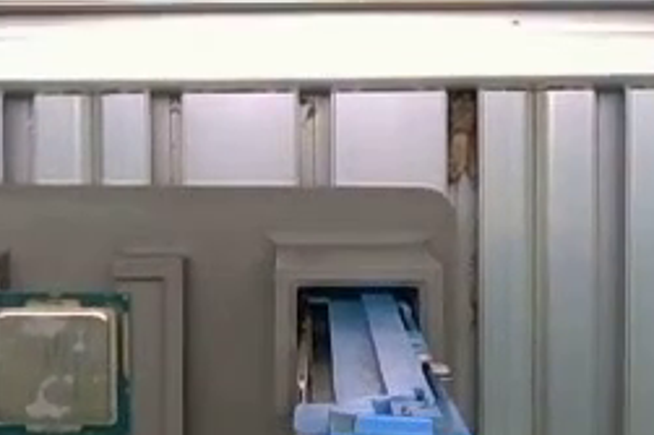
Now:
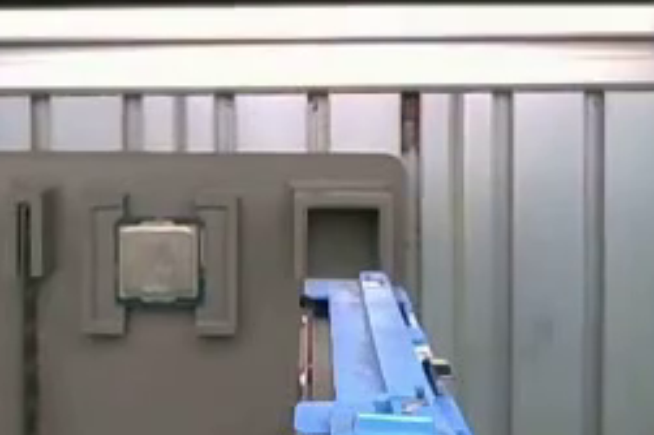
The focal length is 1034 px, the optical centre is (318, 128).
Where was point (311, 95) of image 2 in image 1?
[304, 93]
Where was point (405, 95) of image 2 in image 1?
[452, 93]
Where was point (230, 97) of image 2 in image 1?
[175, 97]
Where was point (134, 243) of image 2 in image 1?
[15, 337]
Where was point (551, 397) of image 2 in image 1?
out of view
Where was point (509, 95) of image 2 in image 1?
[619, 94]
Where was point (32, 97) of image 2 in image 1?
out of view
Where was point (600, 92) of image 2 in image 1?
out of view
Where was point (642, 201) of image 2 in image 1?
out of view
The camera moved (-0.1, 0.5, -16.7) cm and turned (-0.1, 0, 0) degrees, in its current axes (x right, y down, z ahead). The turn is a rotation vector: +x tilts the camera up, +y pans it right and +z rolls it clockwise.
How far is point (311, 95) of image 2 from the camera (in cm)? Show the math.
Same point in image 1: (304, 93)
Lens distortion: small
Corrected for the turn = (304, 93) rotated by (0.1, 0, 0) degrees = (304, 91)
Shift in x = 304 − 311 = -7 px, too small to triangulate
Estimated depth ≈ 44.8 cm
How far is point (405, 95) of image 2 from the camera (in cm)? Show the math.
Same point in image 1: (452, 93)
Lens distortion: small
Corrected for the turn = (452, 93) rotated by (0.1, 0, 0) degrees = (452, 91)
Shift in x = 452 − 405 = 47 px
Pixels from centre = 452 − 318 = 134 px
Depth = (focal length × move right − pixels from centre × move ahead) ÷ shift = (1034 × (-0.1) − 134 × (-16.7)) ÷ 47 = (-103.4 − (-2237.8)) ÷ 47 = 2134.4 ÷ 47 = 45.4 cm
